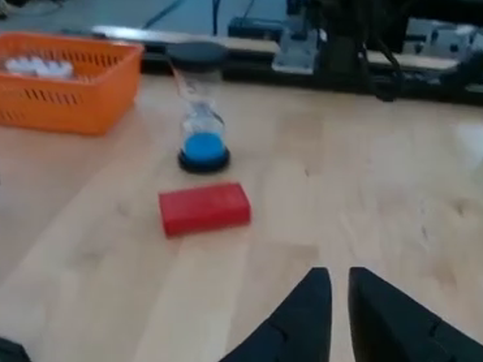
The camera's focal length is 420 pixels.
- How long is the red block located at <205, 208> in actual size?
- 0.060 m
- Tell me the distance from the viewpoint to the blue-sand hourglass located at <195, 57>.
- 0.301 m
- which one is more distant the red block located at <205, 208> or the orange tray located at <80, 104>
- the orange tray
